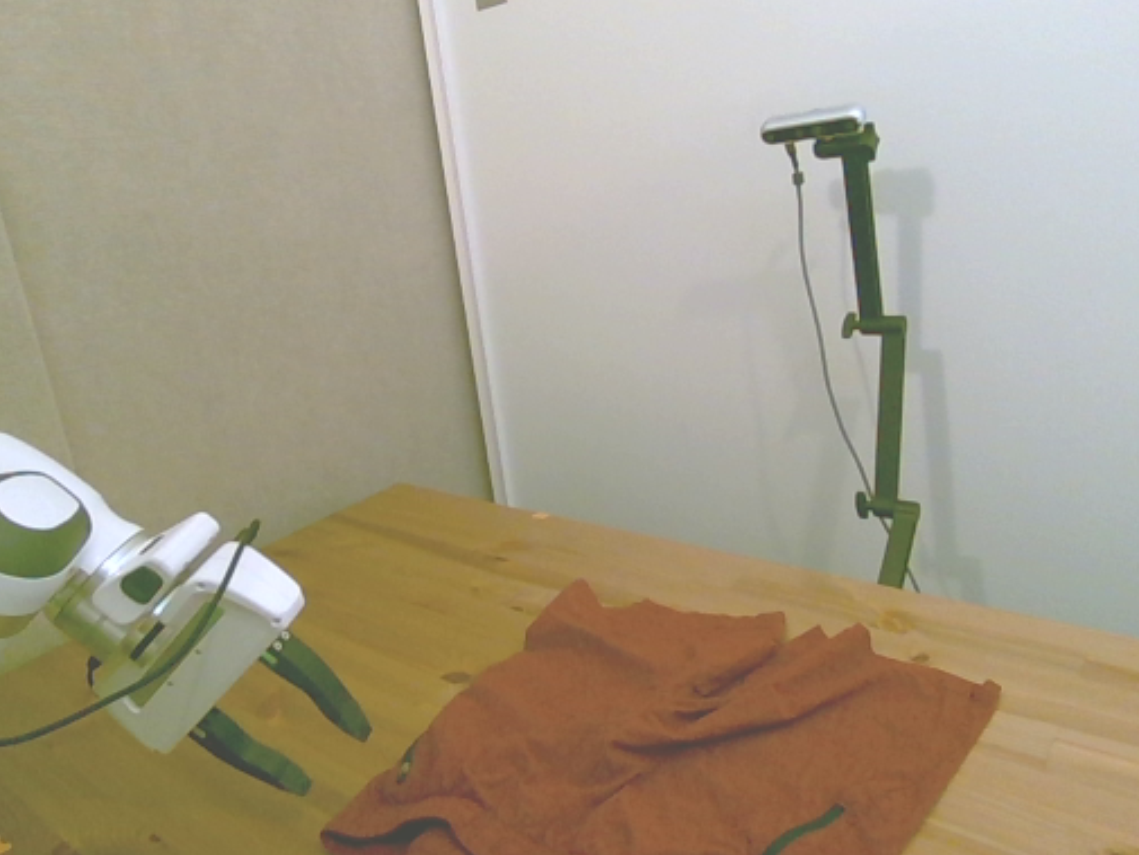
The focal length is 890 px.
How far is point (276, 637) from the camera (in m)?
0.637
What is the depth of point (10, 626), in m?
0.546
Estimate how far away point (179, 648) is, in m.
0.644
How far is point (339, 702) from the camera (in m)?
0.652
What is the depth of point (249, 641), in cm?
62.3
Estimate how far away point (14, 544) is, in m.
0.528
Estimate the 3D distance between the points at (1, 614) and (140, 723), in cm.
19.0
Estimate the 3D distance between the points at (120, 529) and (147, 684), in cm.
12.4
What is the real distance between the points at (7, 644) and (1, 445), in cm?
14.4
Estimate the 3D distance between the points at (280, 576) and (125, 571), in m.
0.104
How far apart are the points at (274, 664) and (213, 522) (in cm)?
11.1
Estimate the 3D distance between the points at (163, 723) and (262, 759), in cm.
8.0
